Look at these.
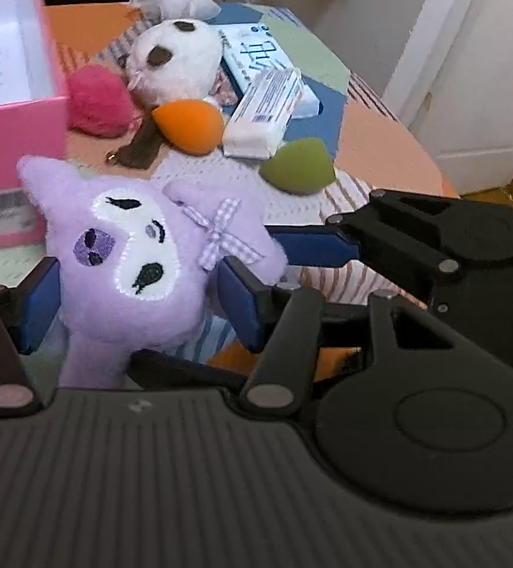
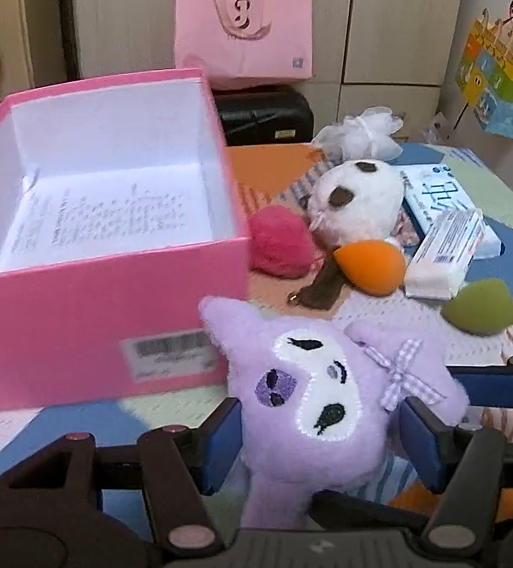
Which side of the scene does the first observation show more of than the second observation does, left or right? right
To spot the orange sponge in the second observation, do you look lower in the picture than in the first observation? yes
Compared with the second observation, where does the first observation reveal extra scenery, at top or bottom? bottom
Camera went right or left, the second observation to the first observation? right
